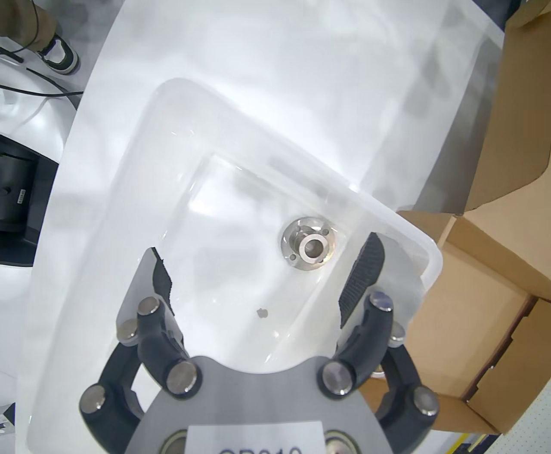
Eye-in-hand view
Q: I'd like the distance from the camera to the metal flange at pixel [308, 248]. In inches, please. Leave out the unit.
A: 9.0
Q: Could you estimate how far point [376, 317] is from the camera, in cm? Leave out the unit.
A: 6.7
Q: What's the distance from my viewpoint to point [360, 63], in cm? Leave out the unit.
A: 19.7
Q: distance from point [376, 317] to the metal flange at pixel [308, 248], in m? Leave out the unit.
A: 0.161
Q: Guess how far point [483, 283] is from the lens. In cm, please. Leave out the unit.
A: 26.4
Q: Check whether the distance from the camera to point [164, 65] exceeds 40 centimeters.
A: nope
